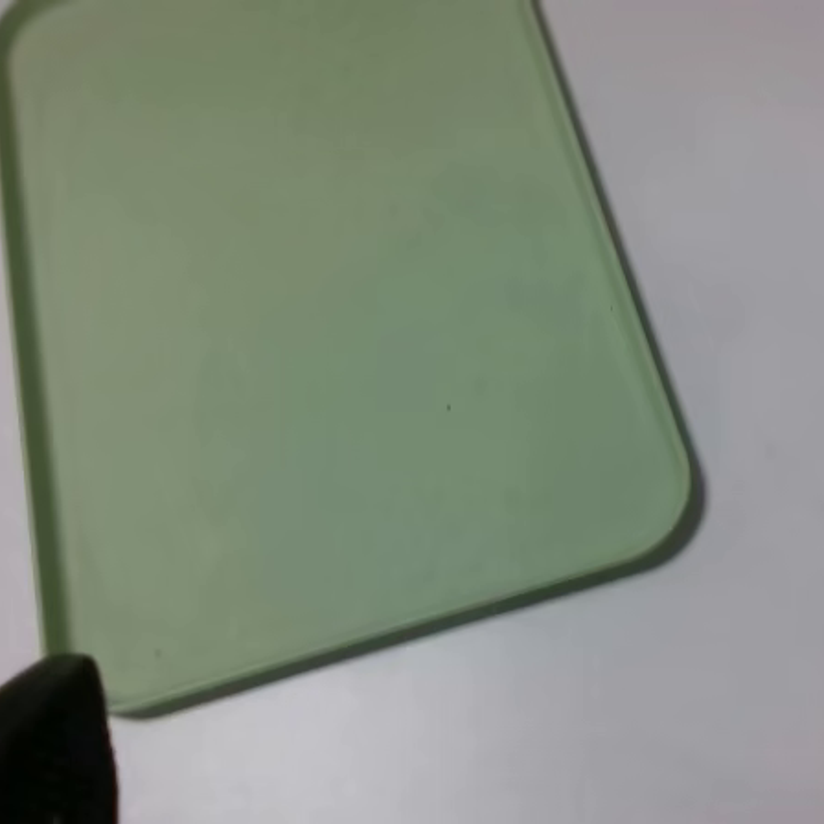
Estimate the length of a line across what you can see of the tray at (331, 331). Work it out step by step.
Real span: about 27.8 cm
Edges: (15, 365), (633, 301)
Span in the image = sqrt((633 - 15)^2 + (365 - 301)^2) = 621 px
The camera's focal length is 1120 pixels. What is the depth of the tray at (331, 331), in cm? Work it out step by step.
Distance from the camera = focal length * real span / span in the image = 1120 * 27.8 / 621 = 50.1 cm
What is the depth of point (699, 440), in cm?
44.0
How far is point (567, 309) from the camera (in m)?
0.470
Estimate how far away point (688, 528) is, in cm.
42.8
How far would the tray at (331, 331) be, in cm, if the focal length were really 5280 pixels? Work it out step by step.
Distance from the camera = focal length * real span / span in the image = 5280 * 27.8 / 621 = 236.4 cm
